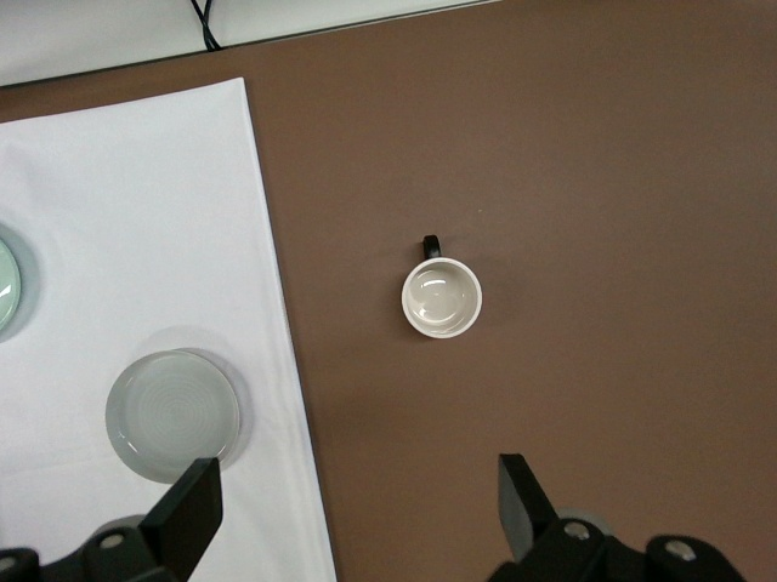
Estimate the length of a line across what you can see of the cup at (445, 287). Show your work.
Physical size ≈ 10.8 cm
Edge pixels: (426, 333), (457, 261)
Size in the image = √((457 − 426)² + (333 − 261)²) = 78 px
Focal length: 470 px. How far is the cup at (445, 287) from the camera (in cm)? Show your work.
Distance from the camera = focal length × physical size / size in the image = 470 × 10.8 / 78 = 65.1 cm
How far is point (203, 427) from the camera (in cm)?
64.9
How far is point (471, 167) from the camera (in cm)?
63.7
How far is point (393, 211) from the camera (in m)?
0.64
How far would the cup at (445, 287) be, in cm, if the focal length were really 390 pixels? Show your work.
Distance from the camera = focal length × physical size / size in the image = 390 × 10.8 / 78 = 54.0 cm
